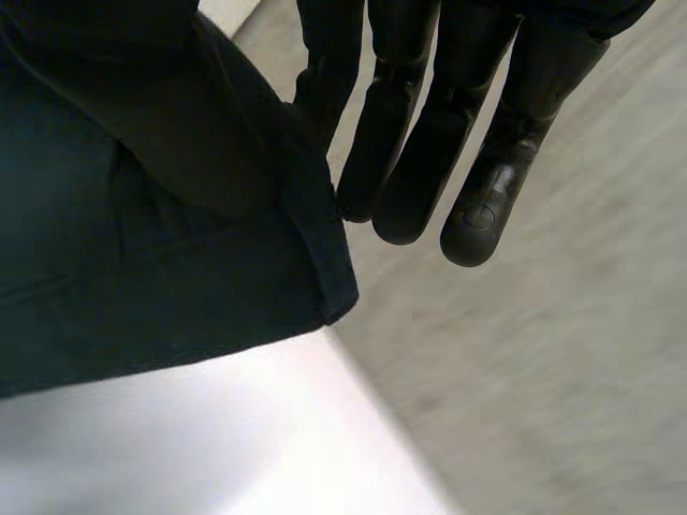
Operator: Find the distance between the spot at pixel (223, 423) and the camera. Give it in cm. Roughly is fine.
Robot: That's 40 cm.
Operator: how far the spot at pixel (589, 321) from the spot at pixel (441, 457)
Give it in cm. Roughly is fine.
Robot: Looks like 30 cm.
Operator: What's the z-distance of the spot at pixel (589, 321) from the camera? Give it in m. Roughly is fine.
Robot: It's about 0.57 m away.
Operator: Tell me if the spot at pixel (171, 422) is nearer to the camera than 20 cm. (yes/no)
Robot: no
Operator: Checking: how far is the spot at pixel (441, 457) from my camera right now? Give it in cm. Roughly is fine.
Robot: That's 64 cm.
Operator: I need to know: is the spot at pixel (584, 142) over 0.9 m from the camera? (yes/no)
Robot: no
